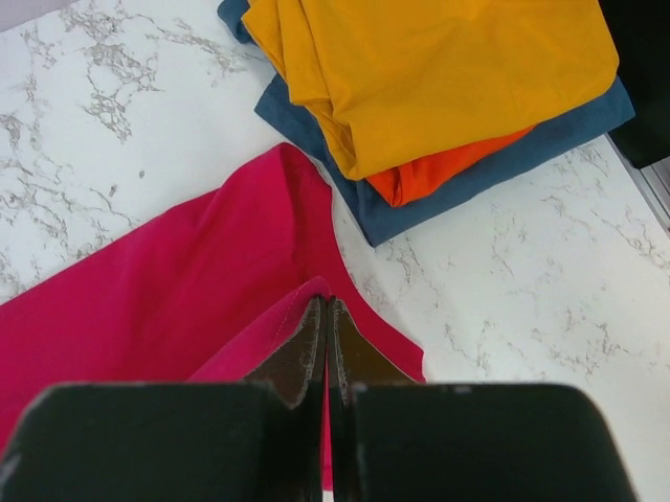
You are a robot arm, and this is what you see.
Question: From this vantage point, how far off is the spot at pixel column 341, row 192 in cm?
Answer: 33.1

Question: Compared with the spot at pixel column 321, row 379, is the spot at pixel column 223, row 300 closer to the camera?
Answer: Nope

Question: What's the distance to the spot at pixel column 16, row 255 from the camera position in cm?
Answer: 32.1

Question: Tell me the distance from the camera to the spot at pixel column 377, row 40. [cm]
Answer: 27.3

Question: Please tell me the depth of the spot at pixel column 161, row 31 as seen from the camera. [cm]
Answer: 35.2

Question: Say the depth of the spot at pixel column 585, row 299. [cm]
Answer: 32.6

